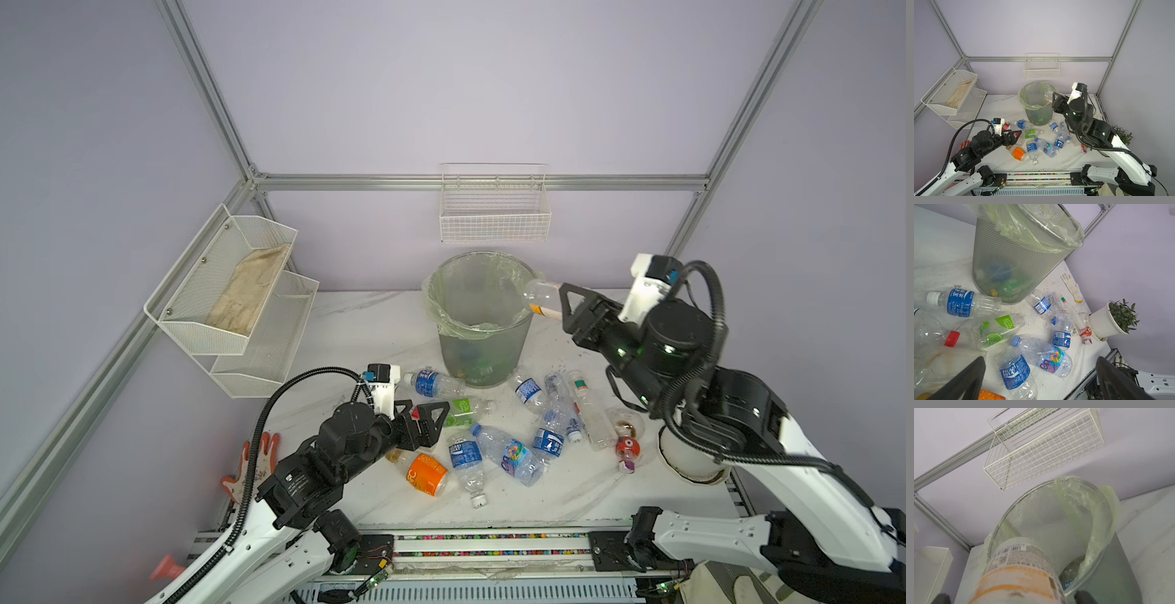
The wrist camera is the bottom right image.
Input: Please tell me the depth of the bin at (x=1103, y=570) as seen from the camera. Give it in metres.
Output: 0.357 metres
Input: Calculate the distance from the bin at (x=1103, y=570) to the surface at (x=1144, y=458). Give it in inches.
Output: 16.3 inches
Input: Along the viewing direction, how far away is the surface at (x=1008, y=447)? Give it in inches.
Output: 24.4 inches
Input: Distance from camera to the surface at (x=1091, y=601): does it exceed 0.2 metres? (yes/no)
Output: no
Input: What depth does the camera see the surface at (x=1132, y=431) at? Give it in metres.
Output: 0.592 metres
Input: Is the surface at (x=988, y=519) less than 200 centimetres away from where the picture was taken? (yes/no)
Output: yes
